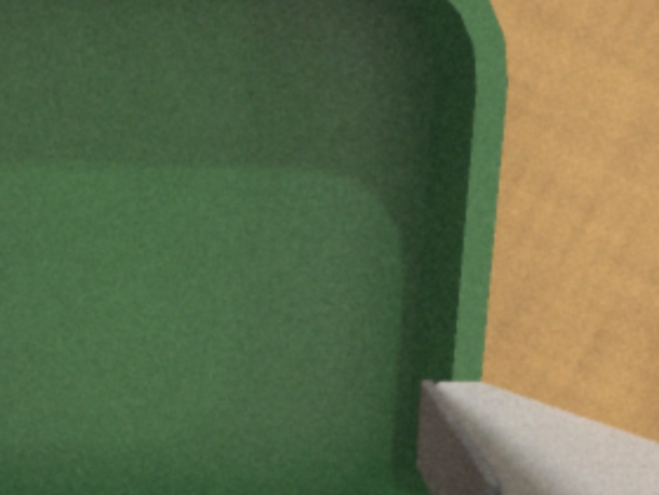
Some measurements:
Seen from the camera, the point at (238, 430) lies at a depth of 255 mm.
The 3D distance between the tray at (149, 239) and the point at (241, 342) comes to 39 mm.
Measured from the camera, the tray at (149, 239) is 235 mm away.
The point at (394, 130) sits 242 mm from the camera.
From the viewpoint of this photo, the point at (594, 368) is 276 mm away.
